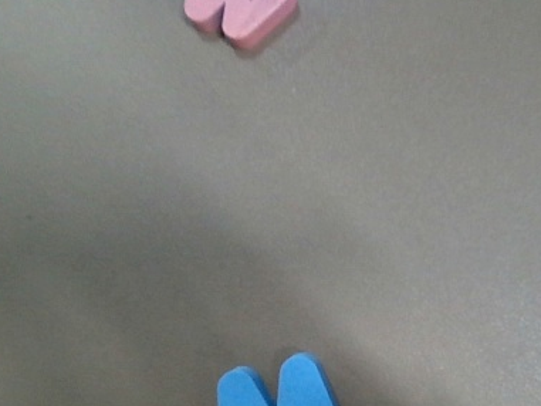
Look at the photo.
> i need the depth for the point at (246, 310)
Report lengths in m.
0.171
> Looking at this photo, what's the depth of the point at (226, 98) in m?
0.187
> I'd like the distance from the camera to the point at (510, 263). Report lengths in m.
0.156
